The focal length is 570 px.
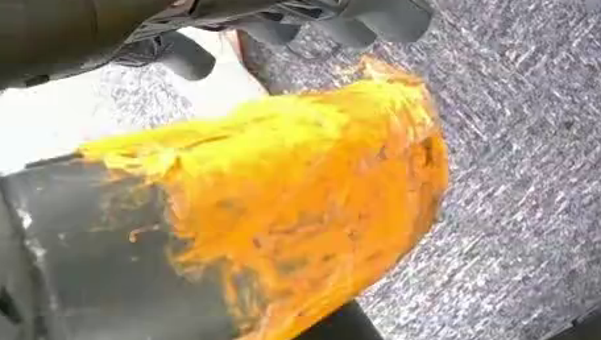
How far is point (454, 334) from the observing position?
560 mm

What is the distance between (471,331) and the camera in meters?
0.551

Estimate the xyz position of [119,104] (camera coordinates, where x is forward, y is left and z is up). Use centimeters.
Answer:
(79.9, 25.8, 9.2)

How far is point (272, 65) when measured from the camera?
69.4 centimetres

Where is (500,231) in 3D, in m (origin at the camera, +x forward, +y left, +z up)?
(0.542, -0.190, -0.059)

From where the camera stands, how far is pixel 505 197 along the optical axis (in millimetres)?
541

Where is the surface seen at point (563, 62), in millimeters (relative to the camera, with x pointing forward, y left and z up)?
(518, -237, 97)

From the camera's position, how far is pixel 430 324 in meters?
0.576

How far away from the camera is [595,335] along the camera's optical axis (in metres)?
0.123

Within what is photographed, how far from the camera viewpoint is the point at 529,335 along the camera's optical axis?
51.9 cm

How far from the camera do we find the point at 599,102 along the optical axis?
498mm

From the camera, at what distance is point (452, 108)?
578 millimetres
